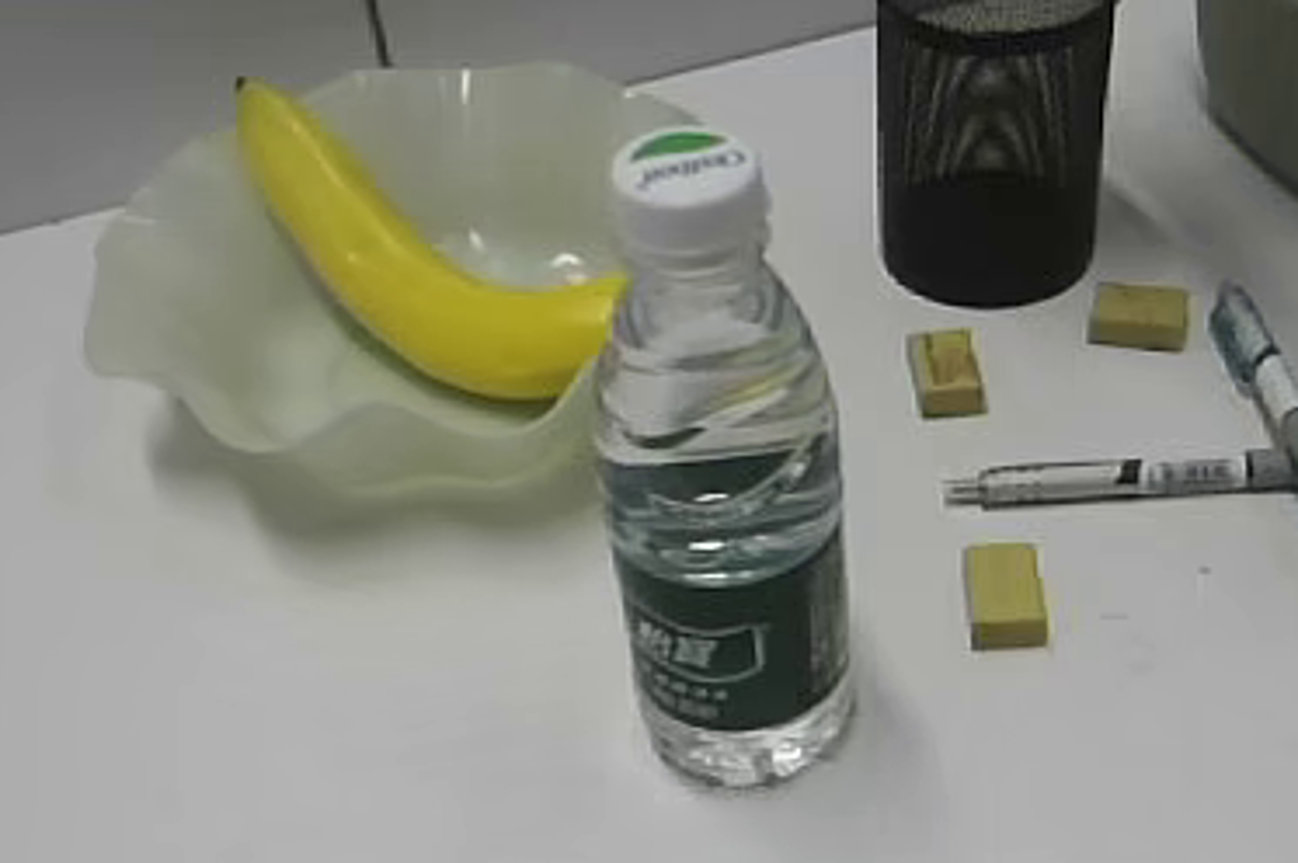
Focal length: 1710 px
How far into the scene is the bottle, counting from the camera? [inches] Answer in JSON.
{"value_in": 14.9}
Could you tell me the width of the bottle? [inches] Answer in JSON.
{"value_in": 2.2}
